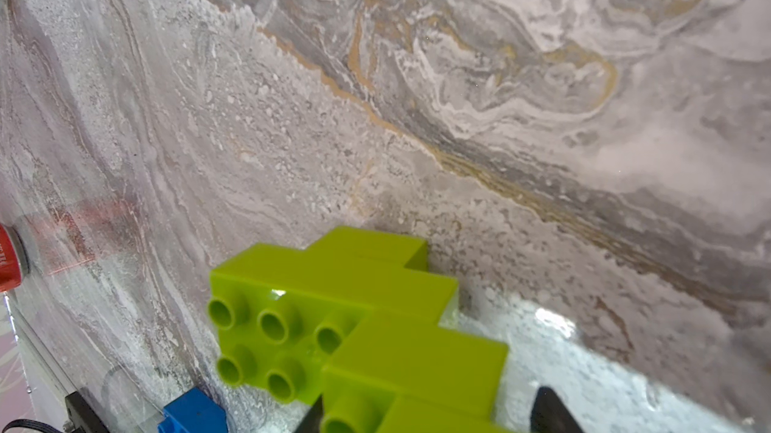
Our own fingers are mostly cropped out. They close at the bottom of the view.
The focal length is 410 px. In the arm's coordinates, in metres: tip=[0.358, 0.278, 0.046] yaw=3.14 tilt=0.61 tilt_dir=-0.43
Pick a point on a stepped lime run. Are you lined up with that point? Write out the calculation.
Stepped lime run: pixel (333, 292)
Going straight down, the gripper lands at: (493, 338)
Error right in the image ≈ -0.028 m
Error up in the image ≈ 0.022 m
Image right, in the arm's axes = (cos(yaw), sin(yaw)) = (cos(3.14), sin(3.14)) = (-1.000, 0.002)
Image up, in the arm's axes = (-sin(yaw), cos(yaw)) = (-0.002, -1.000)
Move = error right × image right + error up × image up = -0.028 × (-1.000, 0.002) + 0.022 × (-0.002, -1.000) = (0.028, -0.022) m
Target = tip + move = (0.358, 0.278) + (0.028, -0.022) = (0.386, 0.256) m
Length of the move = √(0.028² + (-0.022)²) = 0.036 m
Lined up (within 0.02 m)? 0.036 ≥ 0.02, so no
